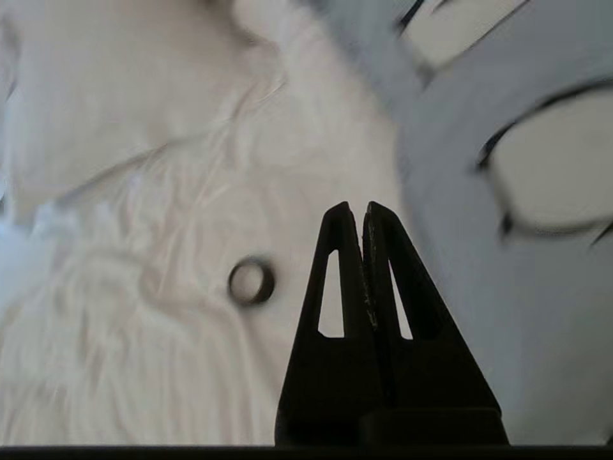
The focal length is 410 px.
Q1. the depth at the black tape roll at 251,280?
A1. ~18.7 inches

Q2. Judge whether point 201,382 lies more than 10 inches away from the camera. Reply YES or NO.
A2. YES

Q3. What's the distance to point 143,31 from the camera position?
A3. ~23.9 inches

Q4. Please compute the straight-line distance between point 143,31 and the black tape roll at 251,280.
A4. ~16.1 inches

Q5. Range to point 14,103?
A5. ~25.2 inches

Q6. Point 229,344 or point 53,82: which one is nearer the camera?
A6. point 229,344

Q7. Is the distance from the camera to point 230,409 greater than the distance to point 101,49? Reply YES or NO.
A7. NO

